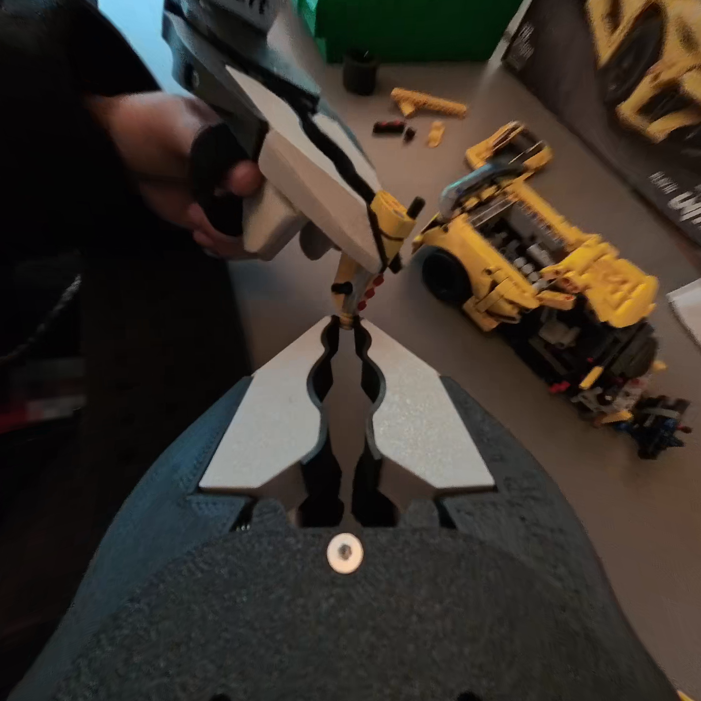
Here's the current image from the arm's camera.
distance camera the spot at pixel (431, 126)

0.359 m.

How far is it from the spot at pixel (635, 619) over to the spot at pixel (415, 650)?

0.272 m.

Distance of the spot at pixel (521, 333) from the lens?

0.251 m.

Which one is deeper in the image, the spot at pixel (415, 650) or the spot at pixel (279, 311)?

The spot at pixel (279, 311).

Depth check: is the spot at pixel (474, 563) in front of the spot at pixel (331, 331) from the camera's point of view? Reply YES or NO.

YES.

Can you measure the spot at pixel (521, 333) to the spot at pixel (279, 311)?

0.206 m.

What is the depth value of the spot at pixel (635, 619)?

0.193 m.

